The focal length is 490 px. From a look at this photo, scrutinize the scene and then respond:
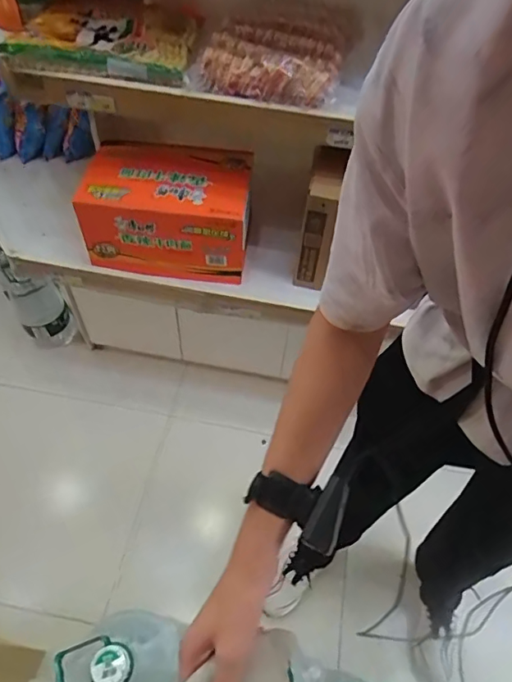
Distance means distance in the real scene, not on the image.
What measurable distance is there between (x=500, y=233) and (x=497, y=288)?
4.1cm

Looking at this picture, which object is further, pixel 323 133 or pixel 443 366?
pixel 323 133

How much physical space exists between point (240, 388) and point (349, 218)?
1.206 meters

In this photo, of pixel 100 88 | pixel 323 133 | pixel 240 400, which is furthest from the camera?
pixel 240 400

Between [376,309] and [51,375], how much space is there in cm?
154.3

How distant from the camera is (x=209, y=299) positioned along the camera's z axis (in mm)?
1222

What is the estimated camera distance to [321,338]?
0.484 m

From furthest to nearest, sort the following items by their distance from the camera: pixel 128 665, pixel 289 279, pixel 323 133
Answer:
pixel 323 133 > pixel 289 279 > pixel 128 665

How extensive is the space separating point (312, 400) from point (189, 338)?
1.044 m

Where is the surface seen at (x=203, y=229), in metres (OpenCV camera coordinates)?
(-0.120, -0.257, 1.132)

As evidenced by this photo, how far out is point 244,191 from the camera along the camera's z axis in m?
1.140

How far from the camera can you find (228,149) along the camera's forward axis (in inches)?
47.80

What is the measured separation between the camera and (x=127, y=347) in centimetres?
163.1

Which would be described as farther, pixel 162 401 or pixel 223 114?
pixel 162 401

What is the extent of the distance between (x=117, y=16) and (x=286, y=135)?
48.4cm

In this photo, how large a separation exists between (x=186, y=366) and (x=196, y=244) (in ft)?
1.771

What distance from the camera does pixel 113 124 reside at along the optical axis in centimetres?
111.4

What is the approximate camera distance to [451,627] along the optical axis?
1167 mm

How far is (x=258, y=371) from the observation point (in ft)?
5.148

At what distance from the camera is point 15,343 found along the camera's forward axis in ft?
5.247

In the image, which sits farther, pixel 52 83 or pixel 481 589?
pixel 481 589

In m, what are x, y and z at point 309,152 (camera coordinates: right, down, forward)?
(0.155, -0.545, 1.411)

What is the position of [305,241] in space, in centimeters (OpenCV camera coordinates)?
(11.3, -22.7, 111.5)
